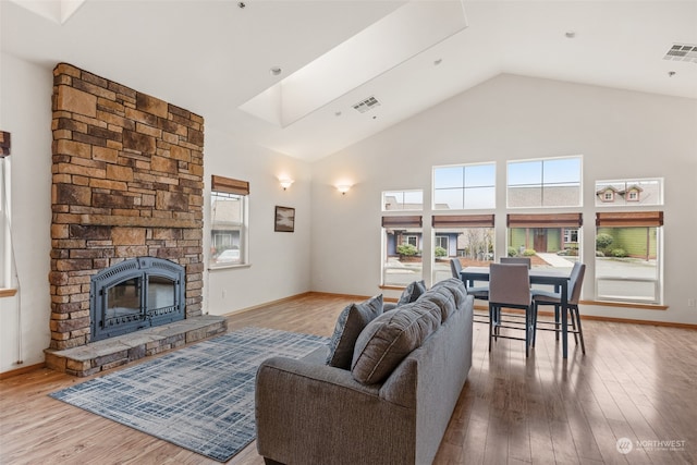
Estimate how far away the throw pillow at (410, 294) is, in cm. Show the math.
Edges: (397, 305), (423, 280)
True size ~ 28.3 cm
Size in the image = sqrt((423 - 397)**2 + (305 - 280)**2) = 36 px
Focal length ~ 350 px
Distance = focal length * true size / size in the image = 350 * 28.3 / 36 = 275.1 cm
